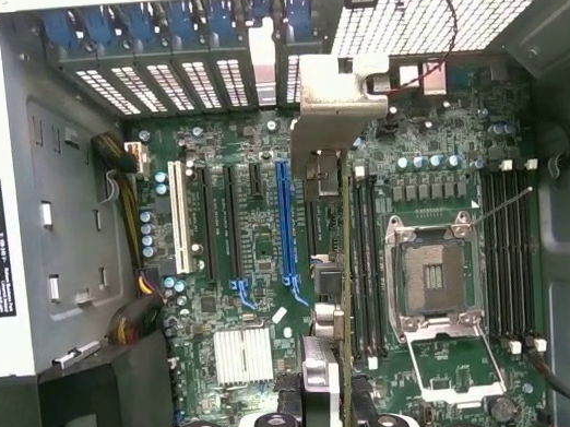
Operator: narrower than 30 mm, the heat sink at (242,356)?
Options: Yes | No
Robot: No
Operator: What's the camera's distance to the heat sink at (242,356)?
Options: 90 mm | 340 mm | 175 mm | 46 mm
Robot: 340 mm
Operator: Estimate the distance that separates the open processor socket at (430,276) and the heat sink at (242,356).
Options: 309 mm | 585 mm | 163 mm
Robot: 163 mm
